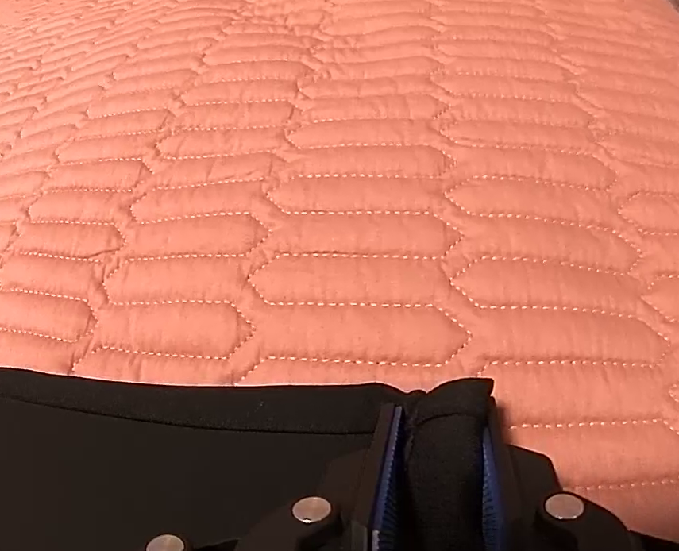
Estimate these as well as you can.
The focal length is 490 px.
Of the quilt at (439, 131) and the pants at (41, 449), the one farther from the camera is the quilt.
Along the camera's viewing axis, the point at (542, 112) is 6.4 in out.
From the viewpoint of this photo, the point at (314, 414) is 4.3 in away.
Comparing how far the point at (426, 61) and the point at (412, 356) are from the camera, the farther is the point at (426, 61).
The camera is separated from the point at (653, 295) by 4.4 in.
The point at (596, 48) is farther from the camera than the point at (576, 320) by 3.1 in.
